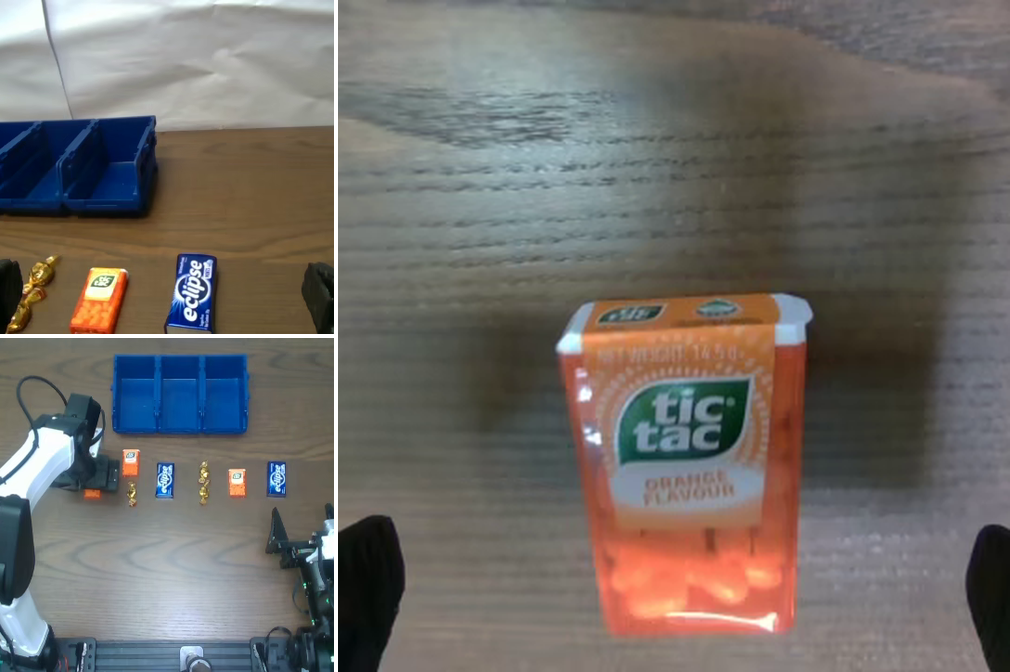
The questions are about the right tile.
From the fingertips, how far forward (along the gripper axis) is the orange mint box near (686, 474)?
0.8 centimeters

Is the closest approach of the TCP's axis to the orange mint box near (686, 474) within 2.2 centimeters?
yes

